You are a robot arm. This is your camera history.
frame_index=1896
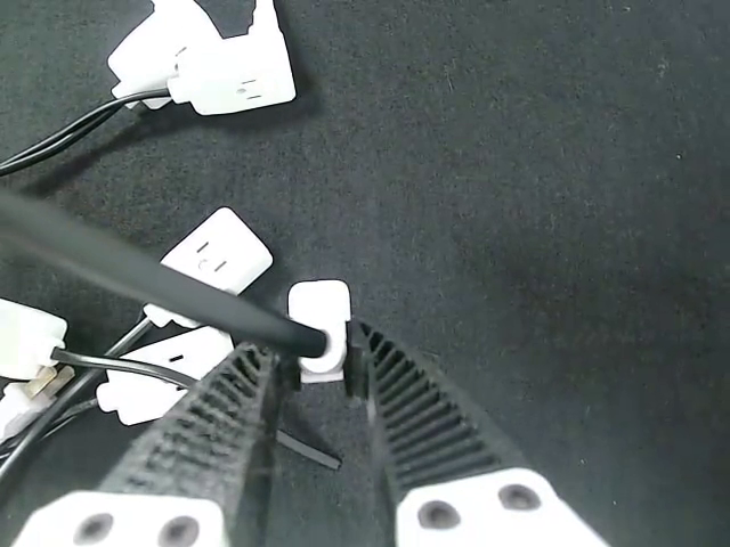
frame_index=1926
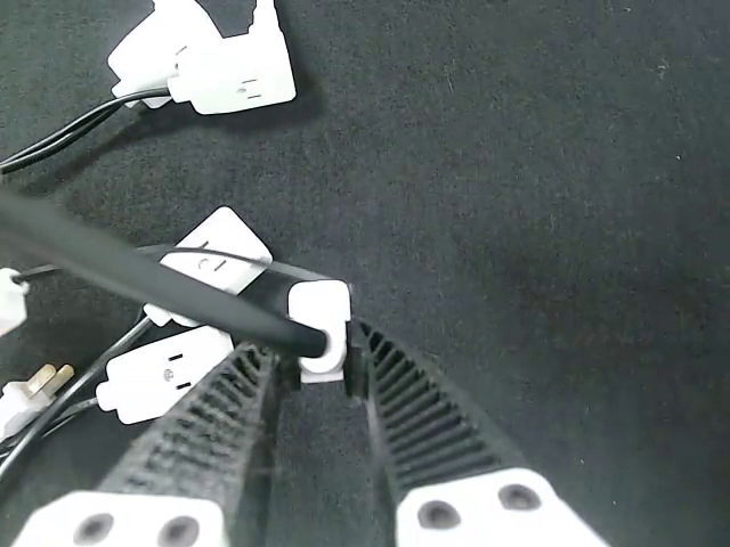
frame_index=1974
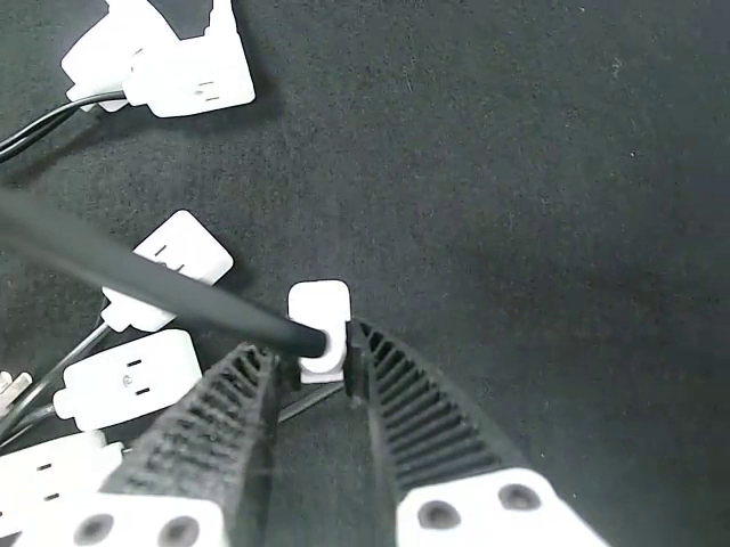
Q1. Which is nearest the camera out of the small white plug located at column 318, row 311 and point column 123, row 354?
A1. the small white plug located at column 318, row 311

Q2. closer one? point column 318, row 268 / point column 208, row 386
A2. point column 208, row 386

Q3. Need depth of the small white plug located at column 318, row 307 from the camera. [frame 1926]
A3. roughly 0.130 m

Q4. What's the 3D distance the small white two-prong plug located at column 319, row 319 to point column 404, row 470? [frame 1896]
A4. roughly 0.047 m

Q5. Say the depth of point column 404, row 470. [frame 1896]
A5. roughly 0.088 m

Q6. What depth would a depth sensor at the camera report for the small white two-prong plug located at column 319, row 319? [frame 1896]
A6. roughly 0.126 m

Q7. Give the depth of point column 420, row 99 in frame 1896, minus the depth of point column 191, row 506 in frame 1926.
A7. 0.170 m

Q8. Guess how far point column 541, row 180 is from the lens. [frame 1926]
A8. roughly 0.237 m

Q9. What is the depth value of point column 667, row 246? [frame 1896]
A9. roughly 0.227 m

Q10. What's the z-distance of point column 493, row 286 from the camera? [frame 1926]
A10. roughly 0.228 m

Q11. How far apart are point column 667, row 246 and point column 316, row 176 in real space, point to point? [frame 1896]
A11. roughly 0.159 m

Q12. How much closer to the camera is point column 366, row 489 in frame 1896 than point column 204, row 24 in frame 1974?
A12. 0.046 m

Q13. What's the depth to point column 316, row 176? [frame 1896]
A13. roughly 0.244 m

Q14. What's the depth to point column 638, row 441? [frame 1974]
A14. roughly 0.215 m

